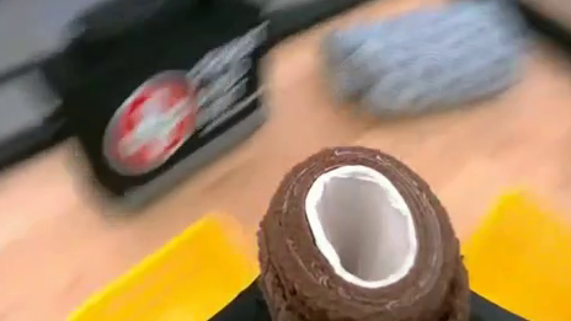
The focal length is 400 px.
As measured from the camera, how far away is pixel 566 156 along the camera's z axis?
430mm

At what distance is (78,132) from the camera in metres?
0.25

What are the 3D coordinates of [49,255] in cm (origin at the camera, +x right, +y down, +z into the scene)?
(-17.7, 7.2, 30.3)

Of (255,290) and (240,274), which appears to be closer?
(255,290)

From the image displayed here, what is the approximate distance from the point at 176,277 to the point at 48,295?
92mm

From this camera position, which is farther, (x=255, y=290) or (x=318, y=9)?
(x=318, y=9)

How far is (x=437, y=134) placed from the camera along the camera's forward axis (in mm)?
428

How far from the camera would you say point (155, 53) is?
0.27 meters

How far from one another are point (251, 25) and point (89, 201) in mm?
195

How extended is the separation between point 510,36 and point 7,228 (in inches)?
20.48

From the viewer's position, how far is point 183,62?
277mm

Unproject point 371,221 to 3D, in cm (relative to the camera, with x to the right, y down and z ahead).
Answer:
(1.4, 1.0, 6.2)

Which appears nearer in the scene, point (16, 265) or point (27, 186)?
point (16, 265)

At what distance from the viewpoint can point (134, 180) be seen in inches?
11.46

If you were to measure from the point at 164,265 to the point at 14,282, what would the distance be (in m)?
0.11

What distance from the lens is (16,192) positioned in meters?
0.33

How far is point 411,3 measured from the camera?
56.3 cm

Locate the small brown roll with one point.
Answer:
[362, 261]
